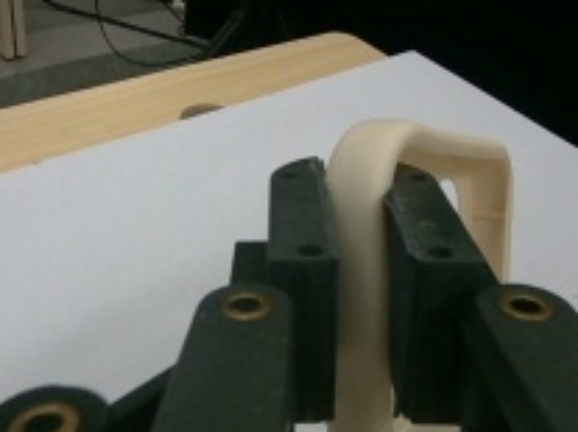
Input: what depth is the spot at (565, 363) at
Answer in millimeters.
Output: 62 millimeters
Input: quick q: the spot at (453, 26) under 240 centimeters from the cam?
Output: yes
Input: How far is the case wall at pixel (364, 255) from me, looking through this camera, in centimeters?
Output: 9.5 centimeters
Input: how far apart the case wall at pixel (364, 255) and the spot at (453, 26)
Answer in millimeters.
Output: 1159 millimeters
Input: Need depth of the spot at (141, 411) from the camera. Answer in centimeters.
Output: 6.8 centimeters
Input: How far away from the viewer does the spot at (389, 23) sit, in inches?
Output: 49.8 inches
